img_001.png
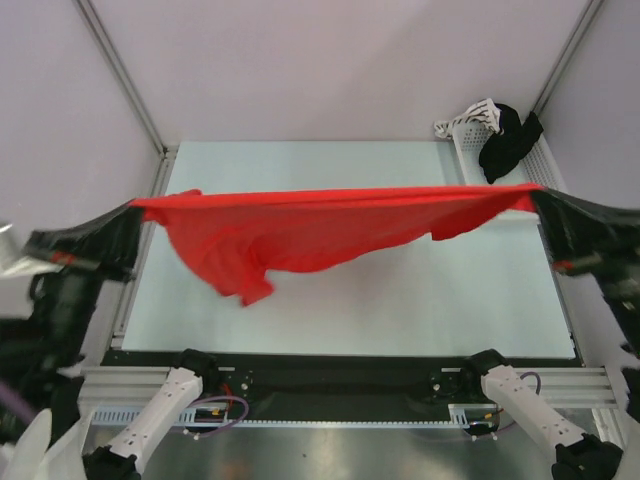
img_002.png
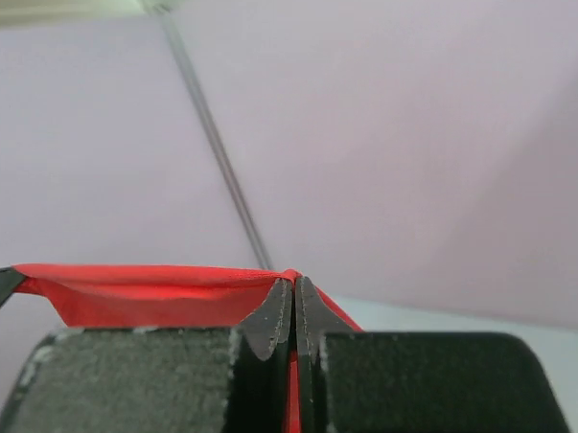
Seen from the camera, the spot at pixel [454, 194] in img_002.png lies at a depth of 801 mm.
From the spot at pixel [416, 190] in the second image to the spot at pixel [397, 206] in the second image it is 69 mm.
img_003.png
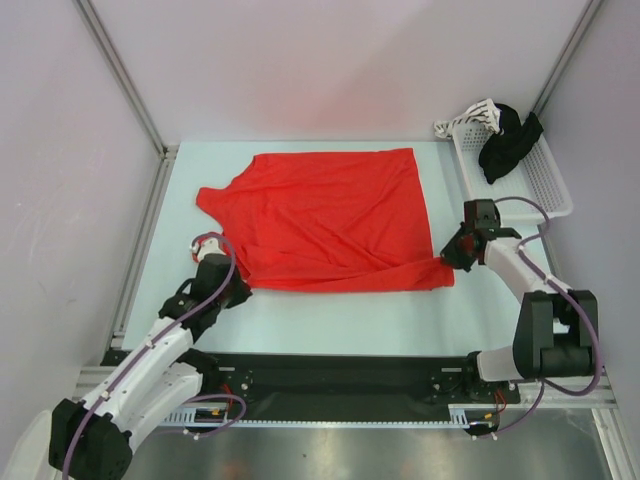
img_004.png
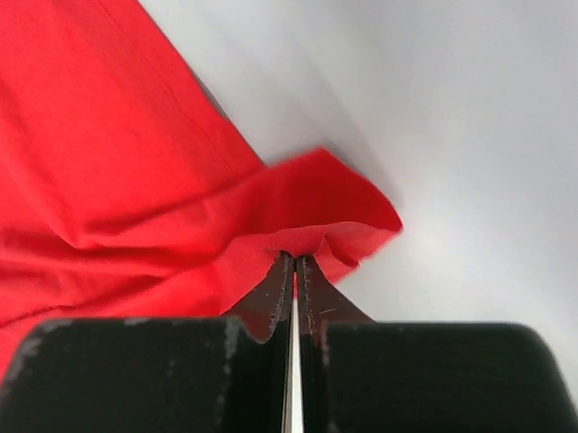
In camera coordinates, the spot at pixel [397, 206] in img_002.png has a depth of 900 mm.
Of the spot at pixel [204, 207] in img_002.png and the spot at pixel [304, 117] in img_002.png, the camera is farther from the spot at pixel [204, 207] in img_002.png.
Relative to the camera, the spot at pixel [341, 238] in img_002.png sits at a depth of 1062 mm.
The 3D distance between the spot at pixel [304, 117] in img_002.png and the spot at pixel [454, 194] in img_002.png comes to 392 mm.
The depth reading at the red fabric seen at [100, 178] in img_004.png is 258 mm.
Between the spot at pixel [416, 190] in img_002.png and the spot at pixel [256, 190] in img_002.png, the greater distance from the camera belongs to the spot at pixel [256, 190] in img_002.png.
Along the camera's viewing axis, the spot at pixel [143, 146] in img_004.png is 237 mm out.
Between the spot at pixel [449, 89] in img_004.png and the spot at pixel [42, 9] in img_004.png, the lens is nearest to the spot at pixel [449, 89] in img_004.png.
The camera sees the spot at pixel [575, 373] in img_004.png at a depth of 190 mm.
